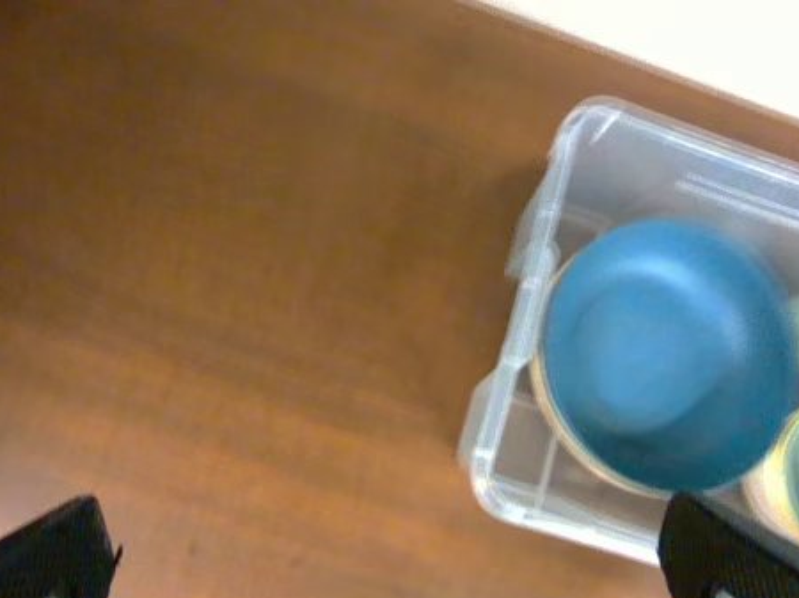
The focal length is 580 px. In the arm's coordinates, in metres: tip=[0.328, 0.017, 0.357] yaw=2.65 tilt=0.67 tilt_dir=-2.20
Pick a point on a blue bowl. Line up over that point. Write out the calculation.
Blue bowl: at (668, 373)
Going straight down, the gripper lands at: (337, 460)
Offset right in the picture ≈ 0.264 m
Offset up in the picture ≈ 0.071 m
Picture right, in the arm's axes = (cos(yaw), sin(yaw)) = (cos(2.65), sin(2.65)) = (-0.882, 0.472)
Picture up, in the arm's axes = (-sin(yaw), cos(yaw)) = (-0.472, -0.882)
Move = offset right × picture right + offset up × picture up = 0.264 × (-0.882, 0.472) + 0.071 × (-0.472, -0.882) = (-0.266, 0.062) m
New position = tip + move = (0.328, 0.017) + (-0.266, 0.062) = (0.062, 0.079) m
Distance to move = √((-0.266)² + 0.062²) = 0.273 m
Lined up before moving (within 0.02 m)? 0.273 ≥ 0.02, so no
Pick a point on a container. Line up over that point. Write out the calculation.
Container: at (641, 167)
Going straight down, the gripper lands at: (337, 460)
Offset right in the picture ≈ 0.211 m
Offset up in the picture ≈ 0.210 m
Picture right, in the arm's axes = (cos(yaw), sin(yaw)) = (cos(2.65), sin(2.65)) = (-0.882, 0.472)
Picture up, in the arm's axes = (-sin(yaw), cos(yaw)) = (-0.472, -0.882)
Move = offset right × picture right + offset up × picture up = 0.211 × (-0.882, 0.472) + 0.210 × (-0.472, -0.882) = (-0.285, -0.086) m
New position = tip + move = (0.328, 0.017) + (-0.285, -0.086) = (0.043, -0.069) m
Distance to move = √((-0.285)² + (-0.086)²) = 0.298 m
Lined up before moving (within 0.02 m)? 0.298 ≥ 0.02, so no
